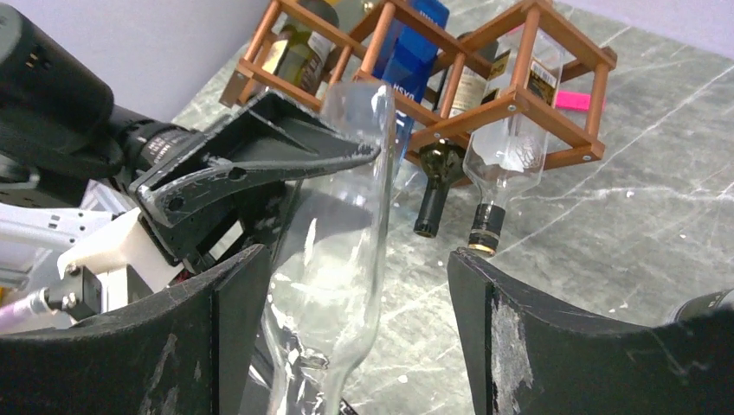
Query: the depth at the dark bottle at x=437, y=172? Roughly is fine. Tell me briefly.
Result: Maybe 48cm.
Query: What's the camera depth reading for the rack at x=511, y=105? Roughly is fine. Tell me briefly.
Result: Close to 33cm.
Query: please estimate depth for the point at x=183, y=99
Roughly is fine. Tell me briefly.
Result: About 80cm.
